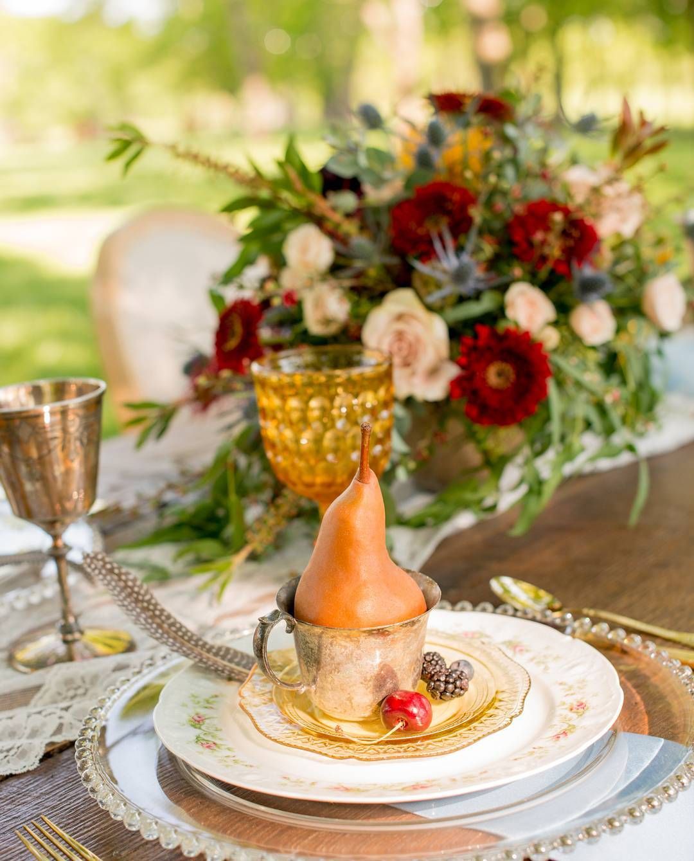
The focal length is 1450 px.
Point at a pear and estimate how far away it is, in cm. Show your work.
Location: (356, 562)
Opposite edges: (355, 626), (365, 423)
Size in pixels = sqrt((365 - 355)^2 + (626 - 423)^2) = 203 px
Real size ≈ 10.6 cm
Distance = focal length * real size / size in pixels = 1450 * 10.6 / 203 = 75.7 cm
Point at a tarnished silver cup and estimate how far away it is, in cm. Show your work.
Location: (349, 655)
Opposite edges: (256, 659), (421, 652)
Size in pixels = sqrt((421 - 256)^2 + (659 - 652)^2) = 165 px
Real size ≈ 8.5 cm
Distance = focal length * real size / size in pixels = 1450 * 8.5 / 165 = 74.7 cm
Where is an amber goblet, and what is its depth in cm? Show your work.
Location: (323, 415)
Opposite edges: (310, 498), (335, 346)
Size in pixels = sqrt((335 - 310)^2 + (498 - 346)^2) = 154 px
Real size ≈ 10.9 cm
Distance = focal length * real size / size in pixels = 1450 * 10.9 / 154 = 102.6 cm
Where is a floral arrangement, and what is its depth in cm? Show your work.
Location: (442, 299)
Opposite edges: (137, 406), (670, 247)
Size in pixels = sqrt((670 - 137)^2 + (406 - 247)^2) = 556 px
Real size ≈ 47.3 cm
Distance = focal length * real size / size in pixels = 1450 * 47.3 / 556 = 123.4 cm
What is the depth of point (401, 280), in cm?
123.7
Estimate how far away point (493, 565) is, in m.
1.096
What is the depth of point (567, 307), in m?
1.230
